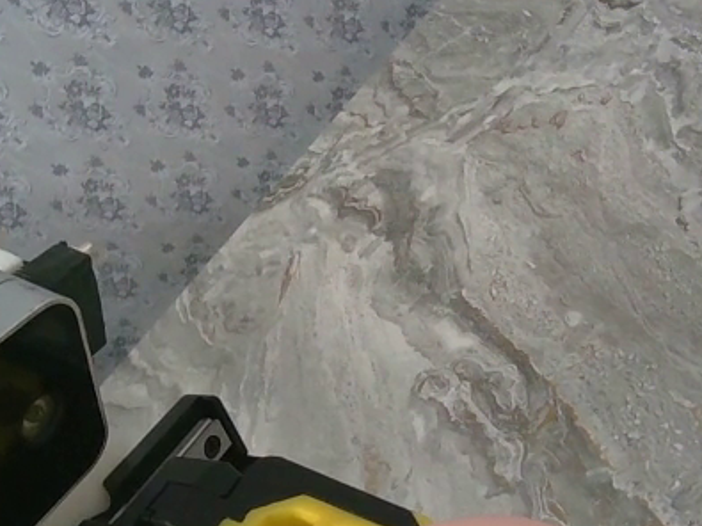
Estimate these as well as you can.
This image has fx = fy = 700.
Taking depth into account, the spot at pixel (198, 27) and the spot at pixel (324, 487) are 22.9 inches apart.
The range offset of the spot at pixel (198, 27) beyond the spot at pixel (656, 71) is 7.0 inches.
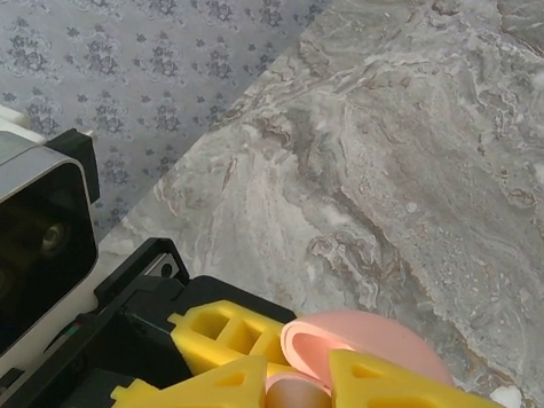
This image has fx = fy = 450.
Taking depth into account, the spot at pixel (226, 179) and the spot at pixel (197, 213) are 2.3 inches apart.
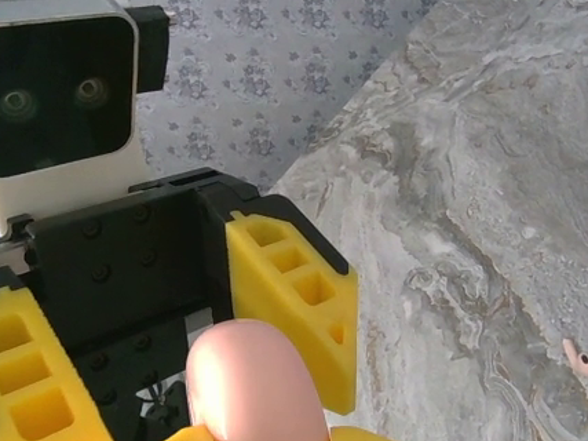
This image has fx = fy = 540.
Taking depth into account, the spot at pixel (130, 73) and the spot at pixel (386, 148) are 19.5 inches apart.
